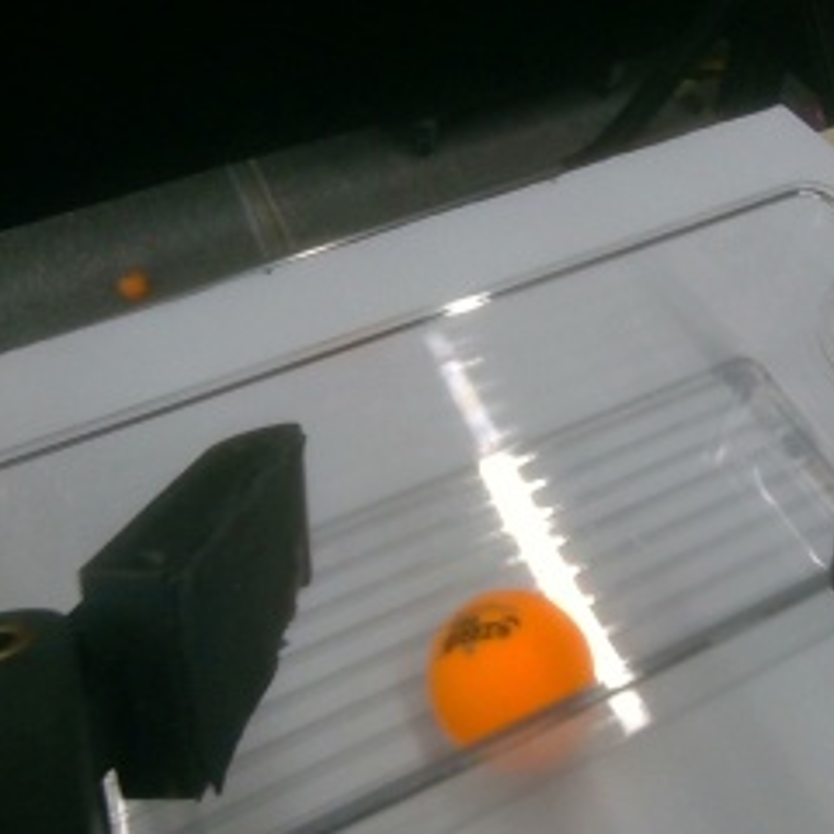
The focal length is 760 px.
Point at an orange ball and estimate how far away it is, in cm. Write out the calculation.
Pixel: (512, 665)
Opposite edges: (431, 692), (571, 623)
Apparent span = sqrt((571 - 431)**2 + (692 - 623)**2) = 156 px
Actual span ~ 3.5 cm
Distance from the camera = focal length * actual span / apparent span = 760 * 3.5 / 156 = 17.1 cm
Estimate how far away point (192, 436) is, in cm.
17.8
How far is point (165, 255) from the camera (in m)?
1.220
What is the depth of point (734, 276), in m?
0.225
